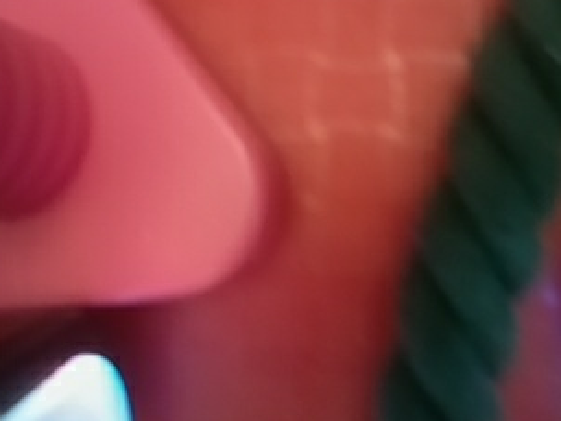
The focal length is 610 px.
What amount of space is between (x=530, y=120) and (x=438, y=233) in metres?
0.017

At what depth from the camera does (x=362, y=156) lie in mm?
75

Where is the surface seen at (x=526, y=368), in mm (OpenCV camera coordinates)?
(29, 19, 72)

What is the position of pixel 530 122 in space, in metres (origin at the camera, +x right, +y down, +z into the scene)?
(0.030, -0.010, 0.069)

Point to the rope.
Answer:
(506, 137)

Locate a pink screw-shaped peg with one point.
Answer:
(17, 109)

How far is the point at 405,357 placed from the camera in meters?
0.073

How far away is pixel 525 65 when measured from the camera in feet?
0.228

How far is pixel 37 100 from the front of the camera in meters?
0.067

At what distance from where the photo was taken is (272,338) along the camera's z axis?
0.256 feet

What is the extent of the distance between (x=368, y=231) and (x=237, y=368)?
23 mm

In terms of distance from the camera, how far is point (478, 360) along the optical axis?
0.232 ft

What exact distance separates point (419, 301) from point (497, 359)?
11 millimetres

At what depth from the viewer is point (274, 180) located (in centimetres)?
7.8

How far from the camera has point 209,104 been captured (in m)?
0.073

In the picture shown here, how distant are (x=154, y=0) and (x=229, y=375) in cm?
4.9
